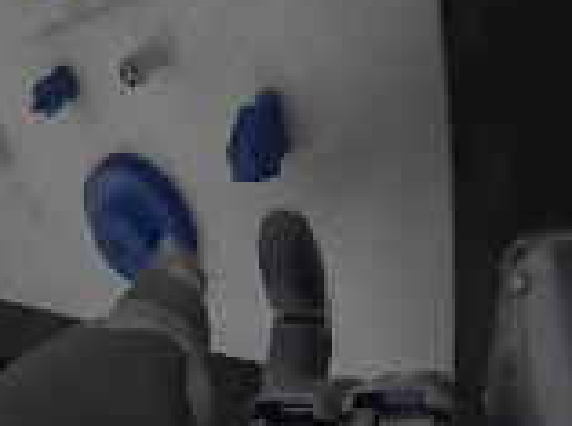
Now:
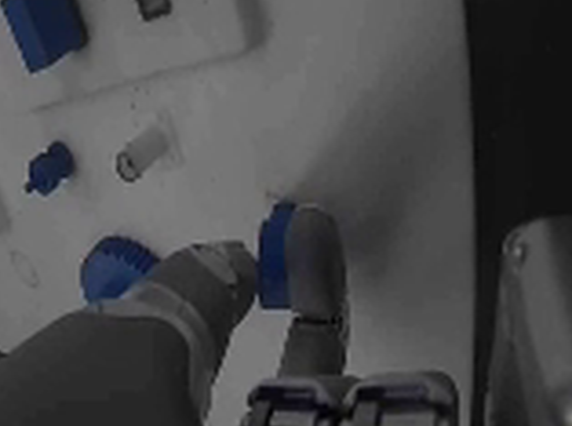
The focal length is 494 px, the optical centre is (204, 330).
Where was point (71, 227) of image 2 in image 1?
[74, 150]
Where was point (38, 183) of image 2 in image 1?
[42, 105]
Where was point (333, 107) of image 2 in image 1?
[318, 2]
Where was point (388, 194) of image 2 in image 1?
[370, 81]
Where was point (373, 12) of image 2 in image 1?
out of view
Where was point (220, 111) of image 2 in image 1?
[215, 16]
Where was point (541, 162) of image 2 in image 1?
[507, 43]
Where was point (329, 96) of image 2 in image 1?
out of view
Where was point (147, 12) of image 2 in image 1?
out of view
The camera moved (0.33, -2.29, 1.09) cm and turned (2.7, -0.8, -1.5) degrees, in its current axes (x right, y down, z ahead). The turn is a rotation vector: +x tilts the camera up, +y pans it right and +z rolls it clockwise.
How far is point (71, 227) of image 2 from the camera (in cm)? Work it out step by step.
In image 1: (74, 150)
Lens distortion: too large to triangulate
Depth ≈ 23.0 cm
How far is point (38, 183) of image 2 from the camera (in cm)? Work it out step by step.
In image 1: (42, 105)
Lens distortion: too large to triangulate
Depth ≈ 19.3 cm
